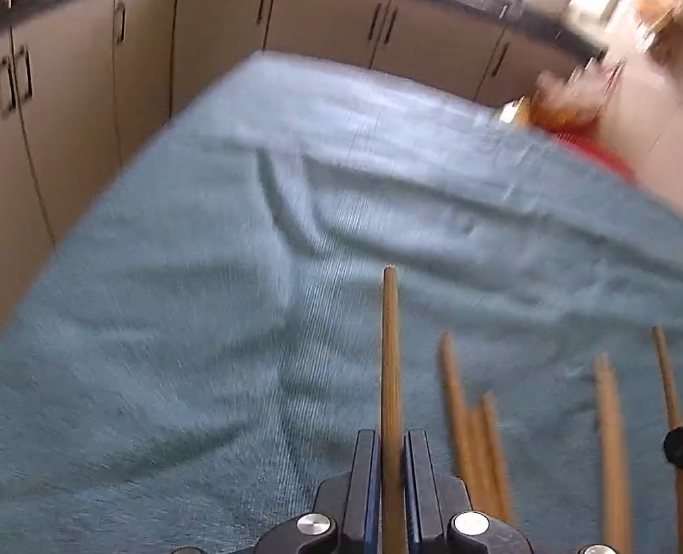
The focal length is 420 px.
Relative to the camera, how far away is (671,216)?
17.00 inches

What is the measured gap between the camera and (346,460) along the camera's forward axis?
5.95 inches

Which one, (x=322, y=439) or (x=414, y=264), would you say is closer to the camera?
(x=322, y=439)

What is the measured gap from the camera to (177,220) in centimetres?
22.5

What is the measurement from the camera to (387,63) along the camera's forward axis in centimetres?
124.7

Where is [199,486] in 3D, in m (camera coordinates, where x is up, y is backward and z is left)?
(-0.074, -0.132, 0.055)

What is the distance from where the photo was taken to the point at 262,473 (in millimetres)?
141

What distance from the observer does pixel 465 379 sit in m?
0.189

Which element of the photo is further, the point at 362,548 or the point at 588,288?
the point at 588,288

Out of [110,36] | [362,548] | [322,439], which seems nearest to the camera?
[362,548]

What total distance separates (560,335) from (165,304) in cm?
22.0

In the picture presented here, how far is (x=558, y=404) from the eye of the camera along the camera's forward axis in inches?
7.44

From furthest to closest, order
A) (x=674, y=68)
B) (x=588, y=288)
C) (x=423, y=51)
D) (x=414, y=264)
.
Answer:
1. (x=423, y=51)
2. (x=674, y=68)
3. (x=588, y=288)
4. (x=414, y=264)

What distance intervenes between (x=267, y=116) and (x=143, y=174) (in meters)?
0.124

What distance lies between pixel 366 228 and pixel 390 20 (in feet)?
3.959

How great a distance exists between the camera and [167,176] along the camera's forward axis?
9.89 inches

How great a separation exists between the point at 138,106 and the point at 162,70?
0.585 feet

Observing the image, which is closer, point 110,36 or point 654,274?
point 654,274

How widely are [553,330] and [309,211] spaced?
0.165 m

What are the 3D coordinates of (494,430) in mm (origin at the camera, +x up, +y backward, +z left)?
(-69, -169, -69)

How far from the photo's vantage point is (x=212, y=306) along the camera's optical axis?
0.190 meters

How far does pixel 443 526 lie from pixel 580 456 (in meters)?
0.146

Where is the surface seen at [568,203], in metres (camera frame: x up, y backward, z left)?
(0.076, -0.347, -0.211)
